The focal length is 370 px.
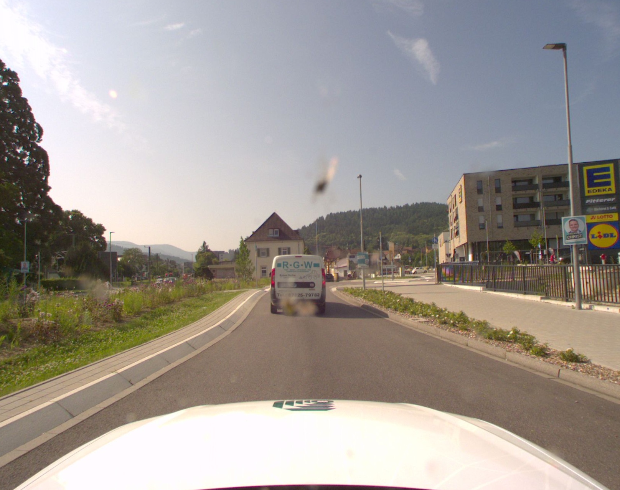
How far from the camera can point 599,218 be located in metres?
29.2

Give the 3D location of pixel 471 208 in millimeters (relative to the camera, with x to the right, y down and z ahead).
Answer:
(28411, -6282, 66921)

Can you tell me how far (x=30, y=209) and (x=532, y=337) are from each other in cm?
5206

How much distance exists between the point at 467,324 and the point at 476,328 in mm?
578

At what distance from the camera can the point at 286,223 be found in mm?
76584

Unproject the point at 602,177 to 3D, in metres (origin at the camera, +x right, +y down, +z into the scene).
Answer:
(22.26, -5.03, 29.37)

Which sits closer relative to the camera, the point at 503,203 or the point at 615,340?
the point at 615,340

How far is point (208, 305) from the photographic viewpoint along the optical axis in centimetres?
1340

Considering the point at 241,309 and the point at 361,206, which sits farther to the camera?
the point at 361,206

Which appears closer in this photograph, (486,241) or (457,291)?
(457,291)

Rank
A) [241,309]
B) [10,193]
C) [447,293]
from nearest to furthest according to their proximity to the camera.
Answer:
1. [241,309]
2. [447,293]
3. [10,193]

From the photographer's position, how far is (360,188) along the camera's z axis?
20719 millimetres

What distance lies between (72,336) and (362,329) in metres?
6.17

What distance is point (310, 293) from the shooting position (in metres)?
11.1

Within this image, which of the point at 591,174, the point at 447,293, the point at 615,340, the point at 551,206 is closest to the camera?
the point at 615,340

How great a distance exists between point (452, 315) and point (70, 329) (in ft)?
29.7

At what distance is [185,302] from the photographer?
47.0 feet

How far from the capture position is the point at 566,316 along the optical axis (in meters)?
9.86

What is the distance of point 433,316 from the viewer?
9.98m

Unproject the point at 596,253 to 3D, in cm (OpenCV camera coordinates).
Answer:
(2179, 68, 2913)

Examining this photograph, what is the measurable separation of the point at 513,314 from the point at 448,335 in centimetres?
422

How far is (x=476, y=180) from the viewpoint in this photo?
6706cm

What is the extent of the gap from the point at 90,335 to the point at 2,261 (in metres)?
4.72
